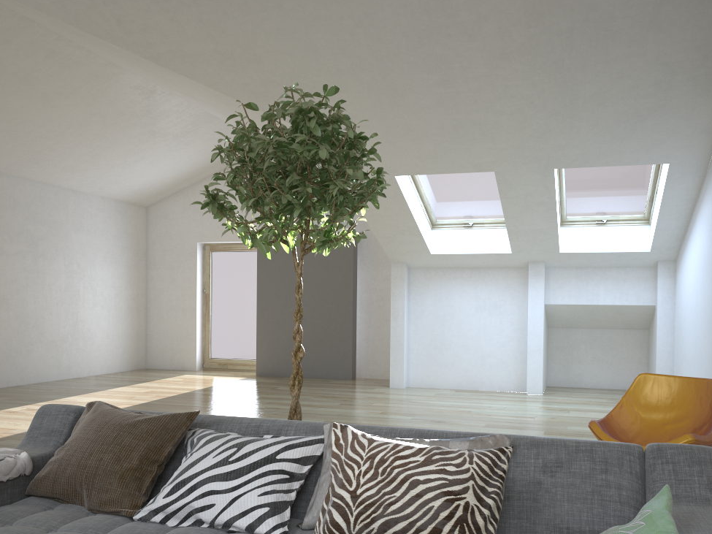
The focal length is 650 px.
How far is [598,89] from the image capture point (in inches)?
207

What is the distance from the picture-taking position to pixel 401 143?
6.36 meters

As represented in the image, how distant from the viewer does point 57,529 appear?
203 centimetres

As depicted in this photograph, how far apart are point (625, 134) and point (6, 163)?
7364mm

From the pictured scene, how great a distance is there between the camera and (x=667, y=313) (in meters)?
7.66

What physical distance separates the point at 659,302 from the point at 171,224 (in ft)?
25.6

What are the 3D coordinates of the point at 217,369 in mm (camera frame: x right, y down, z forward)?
(-2348, 1741, 11082)

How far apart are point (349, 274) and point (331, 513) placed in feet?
26.5

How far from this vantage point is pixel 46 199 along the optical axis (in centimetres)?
946

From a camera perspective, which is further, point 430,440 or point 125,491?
point 125,491

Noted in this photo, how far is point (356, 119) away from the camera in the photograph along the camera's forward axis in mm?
6129

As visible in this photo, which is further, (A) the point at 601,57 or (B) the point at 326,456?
(A) the point at 601,57

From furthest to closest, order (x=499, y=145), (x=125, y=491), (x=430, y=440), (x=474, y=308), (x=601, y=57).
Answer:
(x=474, y=308) → (x=499, y=145) → (x=601, y=57) → (x=125, y=491) → (x=430, y=440)

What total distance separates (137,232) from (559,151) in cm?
761

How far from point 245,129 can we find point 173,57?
3.26 meters

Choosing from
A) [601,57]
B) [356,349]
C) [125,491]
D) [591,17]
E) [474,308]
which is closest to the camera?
[125,491]

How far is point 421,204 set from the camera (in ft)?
26.1

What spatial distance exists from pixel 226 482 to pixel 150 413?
660 mm

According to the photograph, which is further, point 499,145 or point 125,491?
point 499,145

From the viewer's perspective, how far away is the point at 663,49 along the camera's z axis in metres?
4.79

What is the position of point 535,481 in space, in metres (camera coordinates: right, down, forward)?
(0.56, 0.66, 1.94)

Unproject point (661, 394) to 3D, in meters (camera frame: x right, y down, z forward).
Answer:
(1.83, 0.76, 3.74)

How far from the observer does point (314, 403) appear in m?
7.31
